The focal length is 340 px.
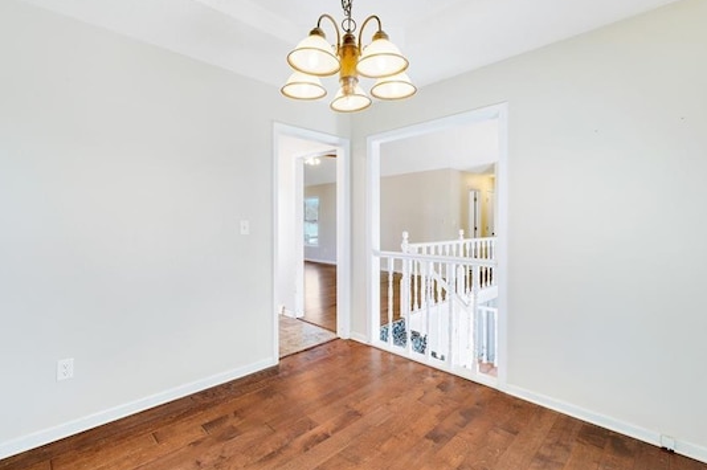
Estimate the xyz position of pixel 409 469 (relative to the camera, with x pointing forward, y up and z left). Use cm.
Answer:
(172, -113, -26)

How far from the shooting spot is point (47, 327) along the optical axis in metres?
1.80

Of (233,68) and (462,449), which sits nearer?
(462,449)

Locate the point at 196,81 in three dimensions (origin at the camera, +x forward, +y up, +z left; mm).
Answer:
(2301, 1086, 1112)

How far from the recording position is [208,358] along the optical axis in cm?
248

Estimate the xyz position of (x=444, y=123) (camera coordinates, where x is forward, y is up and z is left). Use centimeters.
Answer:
(278, 91, -73)

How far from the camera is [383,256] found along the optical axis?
11.2 feet

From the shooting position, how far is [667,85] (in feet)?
6.02

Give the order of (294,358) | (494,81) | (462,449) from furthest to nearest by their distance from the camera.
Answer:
(294,358) > (494,81) > (462,449)

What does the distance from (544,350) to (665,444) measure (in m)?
0.66

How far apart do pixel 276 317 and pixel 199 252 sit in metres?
0.87

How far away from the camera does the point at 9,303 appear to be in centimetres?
169

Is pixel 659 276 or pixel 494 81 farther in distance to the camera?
pixel 494 81

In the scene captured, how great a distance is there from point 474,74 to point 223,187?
81.1 inches

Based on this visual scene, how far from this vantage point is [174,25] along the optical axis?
1934mm

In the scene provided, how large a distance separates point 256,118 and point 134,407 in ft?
7.09

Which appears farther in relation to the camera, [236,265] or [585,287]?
[236,265]

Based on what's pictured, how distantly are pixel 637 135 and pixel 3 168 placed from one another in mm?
3362

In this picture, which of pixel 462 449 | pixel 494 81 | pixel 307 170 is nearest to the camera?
pixel 462 449

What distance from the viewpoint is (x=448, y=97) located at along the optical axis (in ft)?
8.85

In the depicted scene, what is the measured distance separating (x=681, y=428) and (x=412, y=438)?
139 cm

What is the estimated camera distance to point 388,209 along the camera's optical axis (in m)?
8.01

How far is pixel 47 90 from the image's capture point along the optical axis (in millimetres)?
1733
